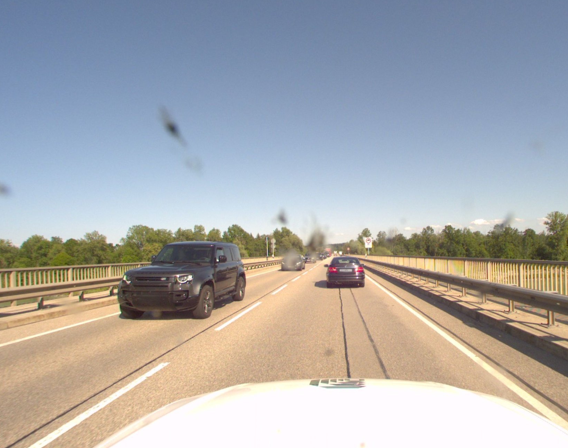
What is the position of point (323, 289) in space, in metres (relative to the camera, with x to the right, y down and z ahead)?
(1.73, 2.75, 14.07)

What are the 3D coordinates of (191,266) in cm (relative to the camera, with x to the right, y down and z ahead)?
(-220, 105, 867)

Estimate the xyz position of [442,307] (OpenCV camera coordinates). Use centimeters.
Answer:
(425, 220, 831)

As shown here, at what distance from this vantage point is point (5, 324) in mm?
7761

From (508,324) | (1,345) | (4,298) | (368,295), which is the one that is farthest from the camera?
(368,295)

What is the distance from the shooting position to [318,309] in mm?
8977

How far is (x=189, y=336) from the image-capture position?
20.8 ft

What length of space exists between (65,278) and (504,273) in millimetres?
13457

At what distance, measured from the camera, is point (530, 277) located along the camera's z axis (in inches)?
298

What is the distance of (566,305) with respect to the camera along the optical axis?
14.4 feet

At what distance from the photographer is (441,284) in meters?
12.2

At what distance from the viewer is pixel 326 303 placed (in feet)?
32.9

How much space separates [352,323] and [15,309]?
842cm

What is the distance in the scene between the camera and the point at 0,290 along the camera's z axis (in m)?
9.69

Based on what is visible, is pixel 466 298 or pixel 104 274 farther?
pixel 104 274

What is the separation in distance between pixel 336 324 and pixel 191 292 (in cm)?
353

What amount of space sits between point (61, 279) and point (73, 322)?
410 centimetres

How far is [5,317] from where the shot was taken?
818cm

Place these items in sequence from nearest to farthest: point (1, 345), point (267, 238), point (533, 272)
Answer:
point (1, 345) → point (533, 272) → point (267, 238)

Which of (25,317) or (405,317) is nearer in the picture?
(405,317)

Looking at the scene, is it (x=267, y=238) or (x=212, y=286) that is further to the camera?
(x=267, y=238)

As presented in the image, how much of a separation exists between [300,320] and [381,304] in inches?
123

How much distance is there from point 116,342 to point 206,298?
8.12ft
